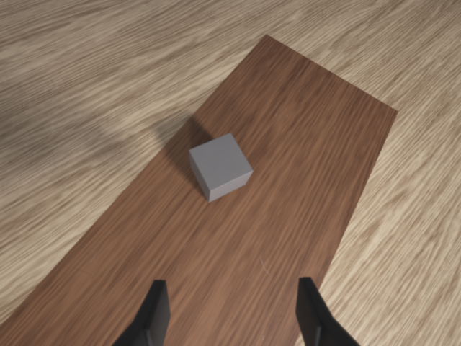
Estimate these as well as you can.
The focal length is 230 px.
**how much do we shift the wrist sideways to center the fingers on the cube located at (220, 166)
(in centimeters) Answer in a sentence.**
It comes to 1.0 cm to the left.

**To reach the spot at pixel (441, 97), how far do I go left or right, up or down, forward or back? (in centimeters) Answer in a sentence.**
30.6 cm to the right, 8.5 cm up and 26.2 cm forward to get there.

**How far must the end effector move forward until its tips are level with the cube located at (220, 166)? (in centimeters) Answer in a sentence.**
That'd be 11.2 cm.

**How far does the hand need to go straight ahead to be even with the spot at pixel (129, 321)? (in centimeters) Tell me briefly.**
5.9 cm or so.

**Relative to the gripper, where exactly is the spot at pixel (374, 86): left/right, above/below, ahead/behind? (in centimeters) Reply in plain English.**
20.3 cm to the right, 9.9 cm up and 25.9 cm forward to reach the spot at pixel (374, 86).

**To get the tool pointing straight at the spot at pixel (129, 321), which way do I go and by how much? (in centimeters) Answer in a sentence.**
Shift it 8.7 cm to the left and 9.2 cm down.

